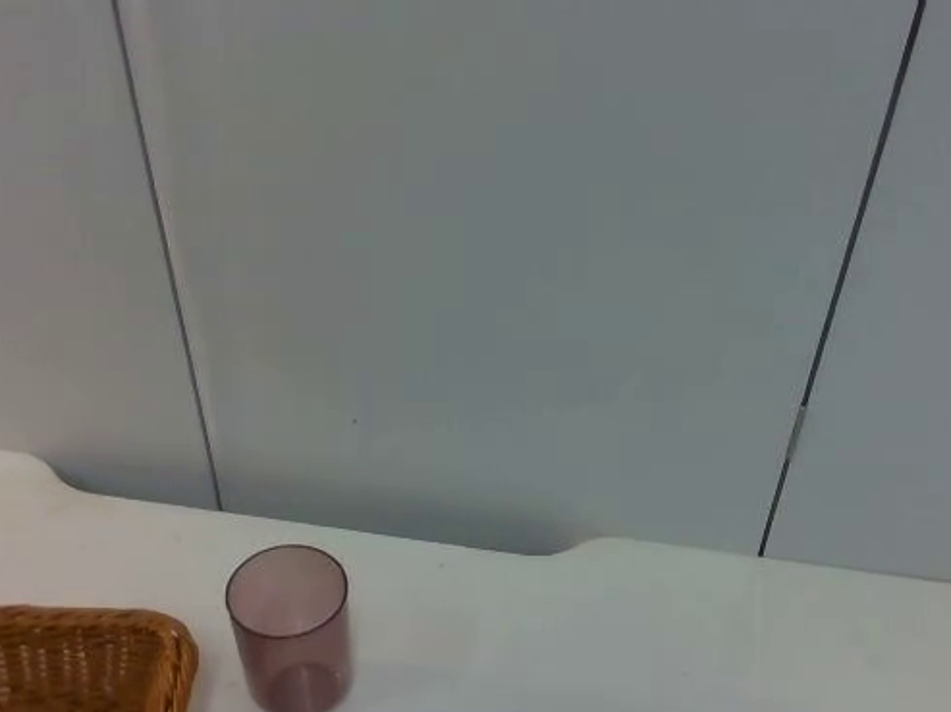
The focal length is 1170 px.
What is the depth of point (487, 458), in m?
0.814
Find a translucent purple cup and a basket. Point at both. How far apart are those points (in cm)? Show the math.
Translucent purple cup: pixel (288, 589), depth ~ 69.3 cm
Basket: pixel (66, 699), depth ~ 70.8 cm
Offset across the image ~ 15.0 cm
Depth offset = 70.8 - 69.3 = 1.5 cm
Straight-line distance = sqrt(offset across the image**2 + depth offset**2) = sqrt(15.0**2 + 1.5**2) = 15.1 cm
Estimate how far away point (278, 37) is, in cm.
60.9
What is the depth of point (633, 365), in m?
0.732
